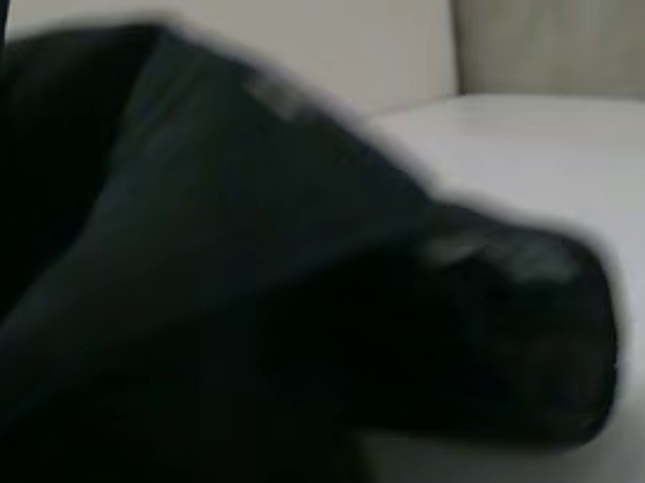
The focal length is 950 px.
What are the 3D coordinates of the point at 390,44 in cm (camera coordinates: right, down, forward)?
(5.8, -16.8, 78.9)

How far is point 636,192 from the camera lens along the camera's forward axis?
46.3 centimetres

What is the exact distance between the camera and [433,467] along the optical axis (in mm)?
251

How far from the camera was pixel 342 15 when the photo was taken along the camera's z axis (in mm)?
753

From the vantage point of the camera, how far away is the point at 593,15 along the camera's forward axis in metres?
0.728

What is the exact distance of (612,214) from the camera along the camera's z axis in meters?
0.430

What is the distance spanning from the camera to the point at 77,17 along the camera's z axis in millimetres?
617

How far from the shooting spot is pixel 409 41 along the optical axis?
80.2cm

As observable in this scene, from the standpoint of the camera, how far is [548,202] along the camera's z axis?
18.04 inches

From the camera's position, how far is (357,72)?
2.526 feet
